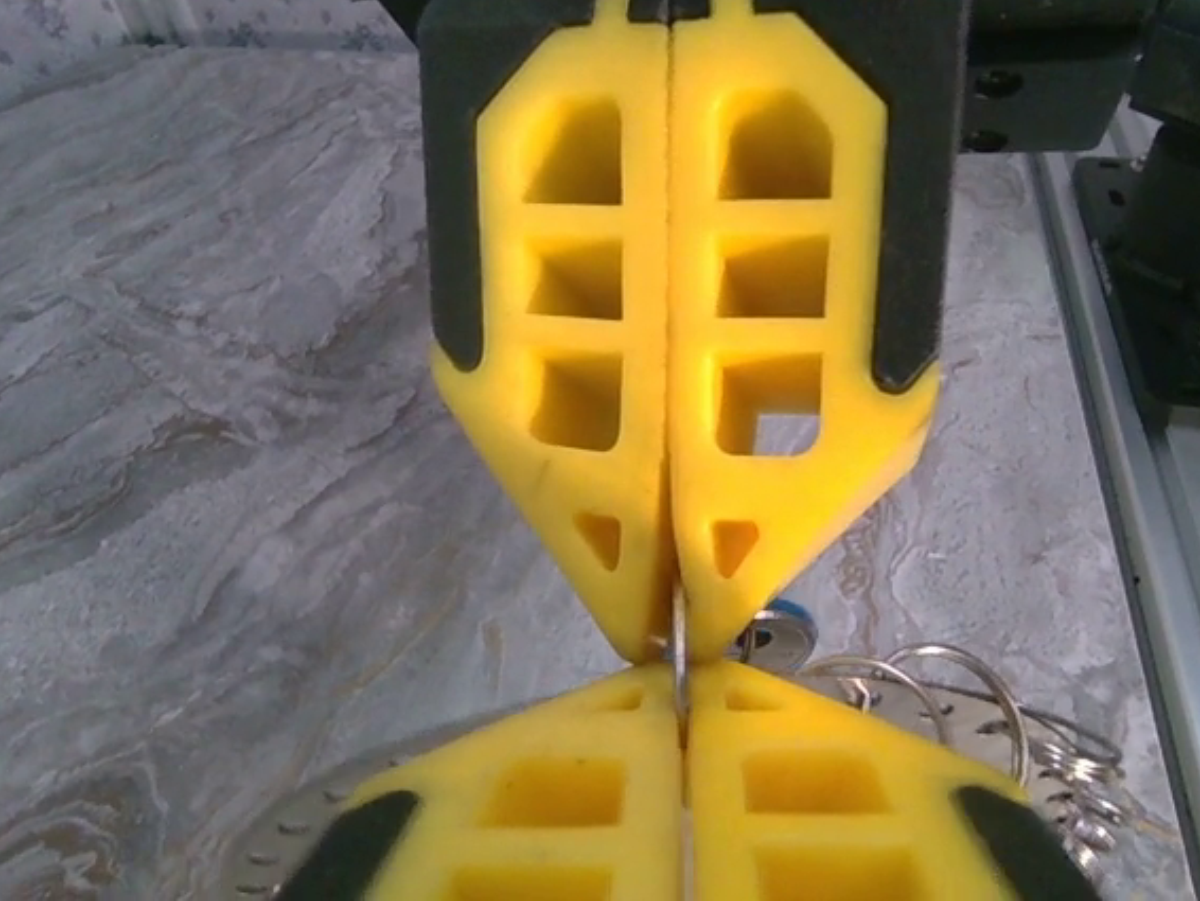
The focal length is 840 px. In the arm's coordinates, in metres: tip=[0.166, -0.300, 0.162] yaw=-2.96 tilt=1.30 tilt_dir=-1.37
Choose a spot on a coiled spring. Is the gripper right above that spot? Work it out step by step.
Coiled spring: pixel (1075, 764)
Going straight down, the gripper lands at: (681, 706)
Offset right in the picture ≈ 0.101 m
Offset up in the picture ≈ 0.058 m (measured parallel to the ground, though from here the point appears below the landing spot)
Picture right, in the arm's axes = (cos(yaw), sin(yaw)) = (cos(-2.96), sin(-2.96)) = (-0.984, -0.181)
Picture up, in the arm's axes = (-sin(yaw), cos(yaw)) = (0.181, -0.984)
Move = offset right * picture right + offset up * picture up = 0.101 * (-0.984, -0.181) + 0.058 * (0.181, -0.984) = (-0.089, -0.075) m
Target = tip + move = (0.166, -0.300) + (-0.089, -0.075) = (0.077, -0.375) m
Length of the move = sqrt((-0.089)^2 + (-0.075)^2) = 0.116 m
Lined up (within 0.02 m)? 0.116 >= 0.02, so no
